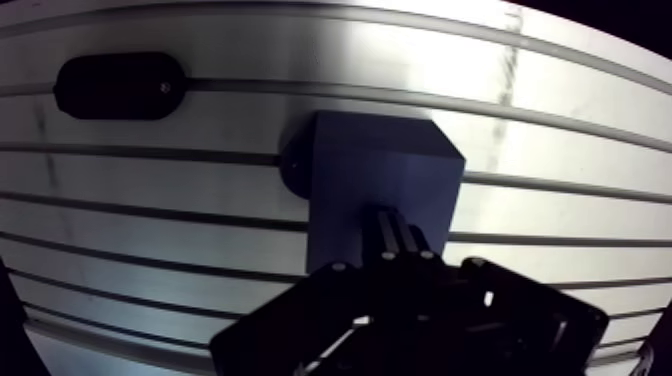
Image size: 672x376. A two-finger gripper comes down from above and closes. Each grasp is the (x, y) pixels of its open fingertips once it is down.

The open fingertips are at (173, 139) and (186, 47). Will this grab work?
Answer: No

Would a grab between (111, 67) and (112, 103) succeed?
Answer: No

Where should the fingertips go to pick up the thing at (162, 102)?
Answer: [[111, 128], [115, 40]]

